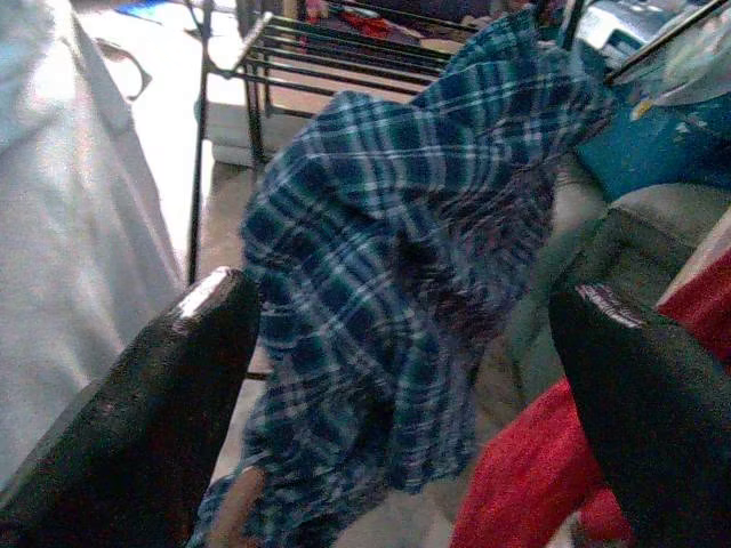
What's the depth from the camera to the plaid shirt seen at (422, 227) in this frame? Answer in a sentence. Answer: By my estimate, the plaid shirt seen at (422, 227) is 0.219 m from the camera.
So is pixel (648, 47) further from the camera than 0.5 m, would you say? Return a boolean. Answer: True
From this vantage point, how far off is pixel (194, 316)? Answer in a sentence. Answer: The z-distance from the camera to pixel (194, 316) is 0.073 m.
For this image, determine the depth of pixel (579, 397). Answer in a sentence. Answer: Pixel (579, 397) appears at a camera distance of 0.091 m.
